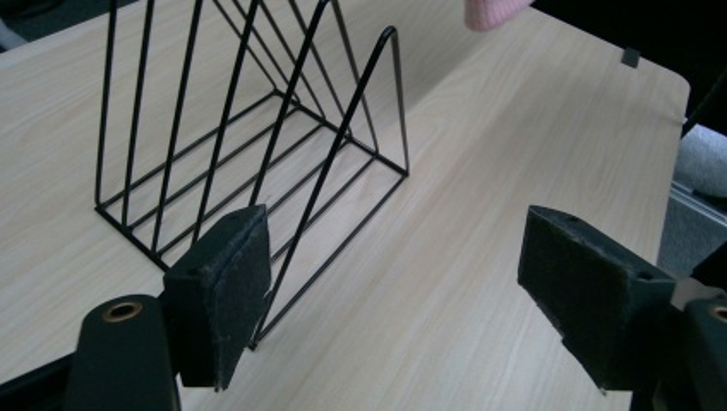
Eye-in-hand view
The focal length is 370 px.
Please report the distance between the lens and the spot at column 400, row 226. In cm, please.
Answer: About 30.8 centimetres.
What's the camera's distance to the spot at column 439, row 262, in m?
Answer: About 0.295 metres.
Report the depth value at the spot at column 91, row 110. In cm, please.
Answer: About 33.2 centimetres.
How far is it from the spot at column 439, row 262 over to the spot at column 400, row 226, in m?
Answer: About 0.043 metres.
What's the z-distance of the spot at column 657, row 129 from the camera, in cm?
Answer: About 43.5 centimetres.
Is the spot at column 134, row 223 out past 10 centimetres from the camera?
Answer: Yep.
